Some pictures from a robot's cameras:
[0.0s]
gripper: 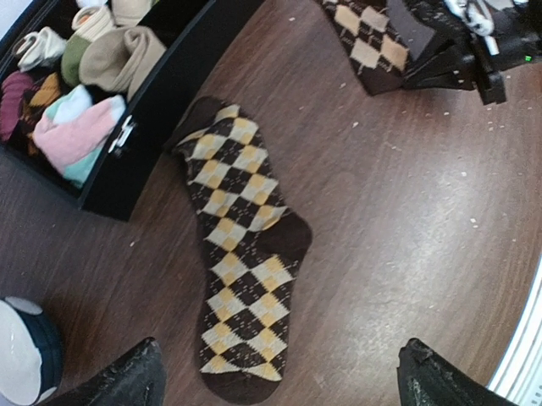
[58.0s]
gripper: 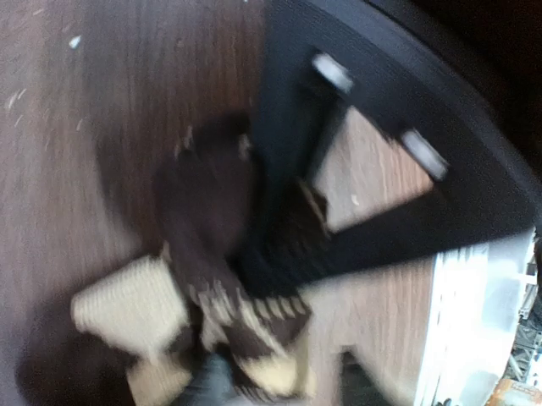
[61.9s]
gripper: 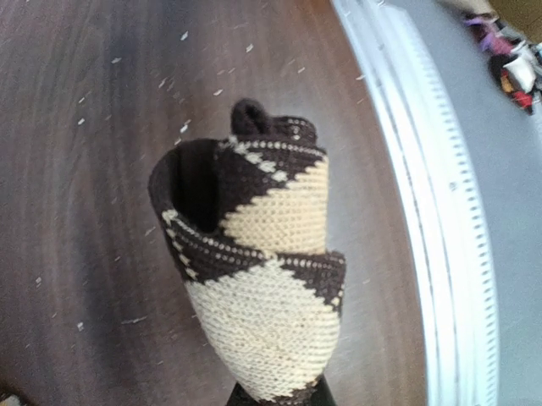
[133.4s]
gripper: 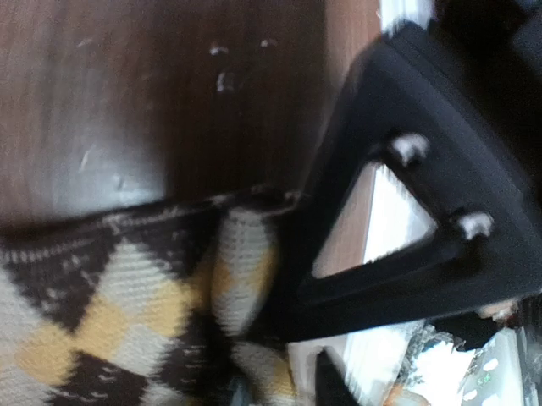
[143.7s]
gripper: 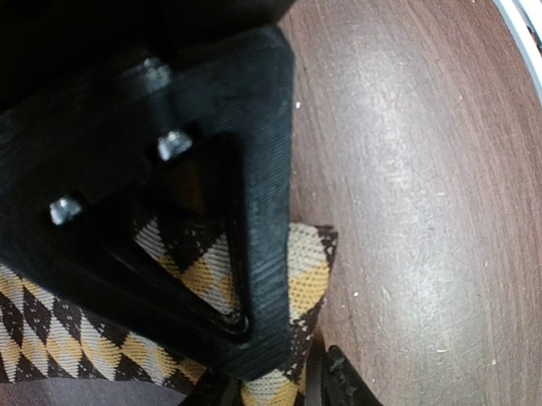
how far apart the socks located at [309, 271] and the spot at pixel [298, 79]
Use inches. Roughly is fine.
3
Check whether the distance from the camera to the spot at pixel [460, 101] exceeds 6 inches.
Nope.
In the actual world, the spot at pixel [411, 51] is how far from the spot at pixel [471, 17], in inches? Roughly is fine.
2
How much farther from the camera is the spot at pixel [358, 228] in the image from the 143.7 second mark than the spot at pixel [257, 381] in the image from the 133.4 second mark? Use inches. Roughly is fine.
1
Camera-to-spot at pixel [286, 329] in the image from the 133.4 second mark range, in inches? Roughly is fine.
3
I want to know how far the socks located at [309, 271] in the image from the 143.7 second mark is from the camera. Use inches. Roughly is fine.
3
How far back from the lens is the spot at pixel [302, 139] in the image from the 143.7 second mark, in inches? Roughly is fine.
4
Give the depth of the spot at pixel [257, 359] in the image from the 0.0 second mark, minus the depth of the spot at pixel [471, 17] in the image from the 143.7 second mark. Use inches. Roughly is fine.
5
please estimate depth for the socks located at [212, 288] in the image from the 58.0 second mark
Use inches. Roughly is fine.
3
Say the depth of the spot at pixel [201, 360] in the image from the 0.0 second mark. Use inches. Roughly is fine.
9
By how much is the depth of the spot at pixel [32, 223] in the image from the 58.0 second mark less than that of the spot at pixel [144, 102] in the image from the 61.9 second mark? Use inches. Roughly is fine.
6
